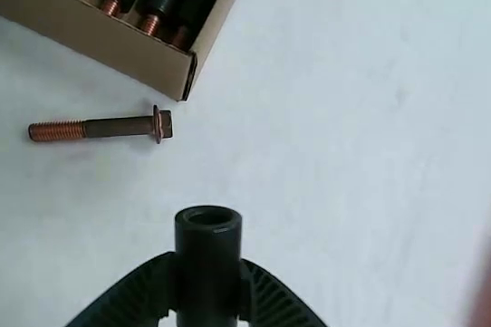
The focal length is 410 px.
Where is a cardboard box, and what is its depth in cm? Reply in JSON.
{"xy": [117, 48], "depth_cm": 20.8}
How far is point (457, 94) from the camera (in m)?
0.269
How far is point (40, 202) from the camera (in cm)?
21.6
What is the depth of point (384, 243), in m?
0.247
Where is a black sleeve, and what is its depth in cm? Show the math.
Location: (206, 235)
Edges: (177, 274), (241, 274)
Size in the image = 241 - 177 = 64 px
True size ~ 2.0 cm
Distance from the camera = focal length * true size / size in the image = 410 * 2.0 / 64 = 12.8 cm
